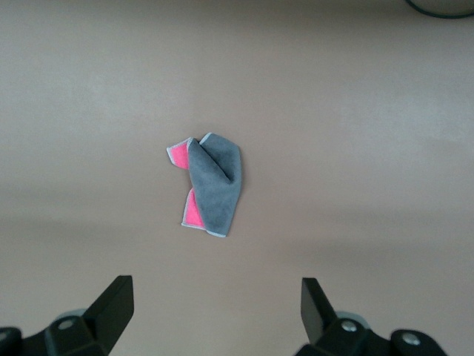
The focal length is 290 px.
| forward reach from the fingertips to the towel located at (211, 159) | 41.0cm |
| wrist image vertical delta from the gripper axis to the towel | up 5.2cm |
| the towel side relative to gripper (left/right) | left |
